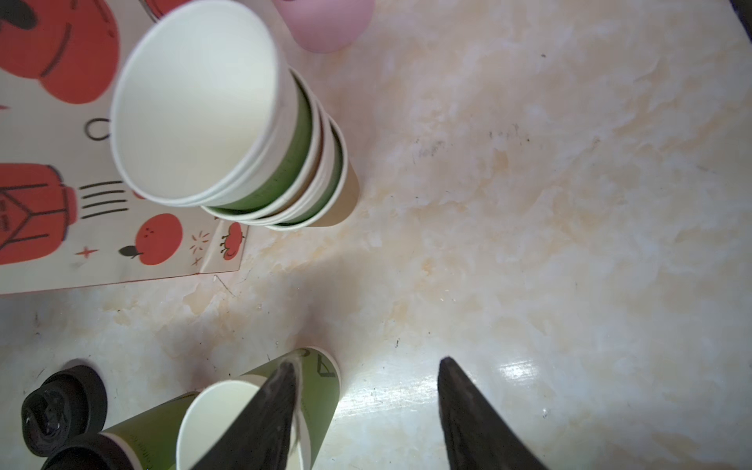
If the pink straw cup near (325, 23) were nudged slightly leftward in the image, would it get farther sideways from the black lid near (64, 410)?
A) yes B) no
Answer: B)
In a y-up frame laid over the photo, is the y component of the offset vector from the black lid near (64, 410) toward the pink straw cup near (325, 23) negative or positive?
A) negative B) positive
Answer: B)
In image terms, which way, right or left, should the gripper shift to go from the black lid near (64, 410) over to the pink straw cup near (325, 23)?
A) left B) right
Answer: B)
With one ping from a sonar on the camera, would it pick up the echo off the pink straw cup near (325, 23) after the one off the top cup near (205, 80)?
A) no B) yes
Answer: B)
Which of the top cup near (205, 80) or the black lid near (64, 410) would a ball rolled straight from the camera at constant speed hit first, if aimed at each in turn?
A) the top cup B) the black lid
Answer: A)
Which side of the top cup near (205, 80) would you tap to send it toward the middle of the picture, left or right?
A) left B) right
Answer: A)
